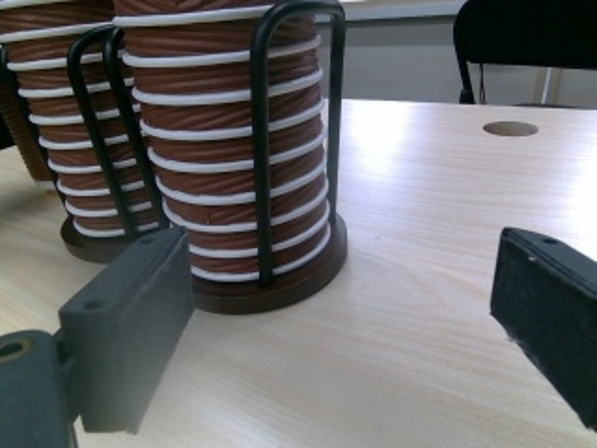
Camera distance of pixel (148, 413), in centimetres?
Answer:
15.6 centimetres
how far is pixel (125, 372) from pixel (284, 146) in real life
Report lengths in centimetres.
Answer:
12.5 centimetres
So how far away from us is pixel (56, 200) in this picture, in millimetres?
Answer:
350 millimetres
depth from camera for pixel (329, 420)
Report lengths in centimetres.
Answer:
14.6 centimetres
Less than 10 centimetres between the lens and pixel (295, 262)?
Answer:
no
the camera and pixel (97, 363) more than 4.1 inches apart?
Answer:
no
